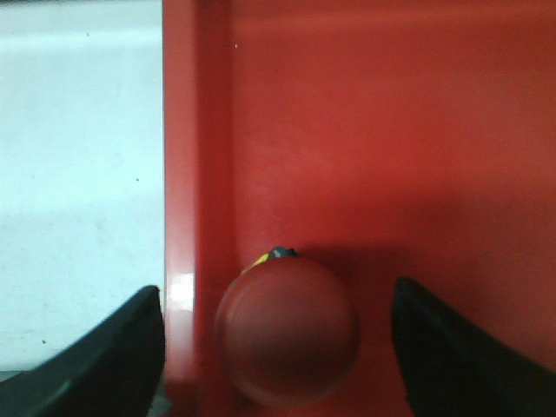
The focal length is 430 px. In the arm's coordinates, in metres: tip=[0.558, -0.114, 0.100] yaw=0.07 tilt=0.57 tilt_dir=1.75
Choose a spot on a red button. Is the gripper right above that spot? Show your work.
Red button: at (287, 334)
Going straight down, the gripper lands at: (286, 315)
Error right in the image: about 0.001 m
Error up in the image: about -0.004 m
Image right, in the arm's axes = (cos(yaw), sin(yaw)) = (cos(0.07), sin(0.07)) = (0.998, 0.070)
Image up, in the arm's axes = (-sin(yaw), cos(yaw)) = (-0.070, 0.998)
Move = error right * image right + error up * image up = 0.001 * (0.998, 0.070) + (-0.004) * (-0.070, 0.998) = (0.001, -0.004) m
New position = tip + move = (0.558, -0.114) + (0.001, -0.004) = (0.559, -0.118) m
Length of the move = sqrt(0.001^2 + (-0.004)^2) = 0.004 m
Lined up (within 0.02 m)? 0.004 < 0.02, so yes
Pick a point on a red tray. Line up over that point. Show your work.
Red tray: at (391, 156)
Going straight down, the gripper lands at: (286, 315)
Error right in the image: about 0.044 m
Error up in the image: about 0.063 m
Image right, in the arm's axes = (cos(yaw), sin(yaw)) = (cos(0.07), sin(0.07)) = (0.998, 0.070)
Image up, in the arm's axes = (-sin(yaw), cos(yaw)) = (-0.070, 0.998)
Move = error right * image right + error up * image up = 0.044 * (0.998, 0.070) + 0.063 * (-0.070, 0.998) = (0.040, 0.066) m
New position = tip + move = (0.558, -0.114) + (0.040, 0.066) = (0.598, -0.048) m
Length of the move = sqrt(0.040^2 + 0.066^2) = 0.077 m
Lined up to begin with (within 0.02 m)? 0.077 >= 0.02, so no
